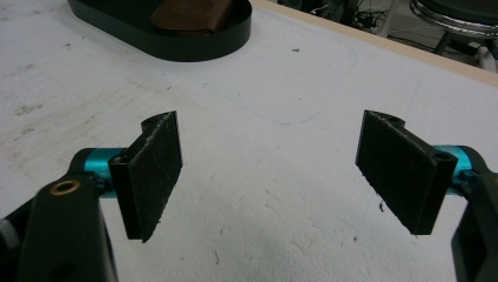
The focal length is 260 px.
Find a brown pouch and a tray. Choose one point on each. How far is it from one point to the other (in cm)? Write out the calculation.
Brown pouch: at (190, 14), depth ≈ 31.0 cm
Tray: at (175, 47), depth ≈ 27.9 cm
Offset in the image plane ≈ 5.2 cm
Depth offset = 31.0 − 27.9 = 3.1 cm
Total distance = √(offset in the image plane² + depth offset²) = √(5.2² + 3.1²) = 6.1 cm
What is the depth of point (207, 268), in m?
0.150
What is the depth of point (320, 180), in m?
0.193
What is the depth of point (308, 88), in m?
0.267
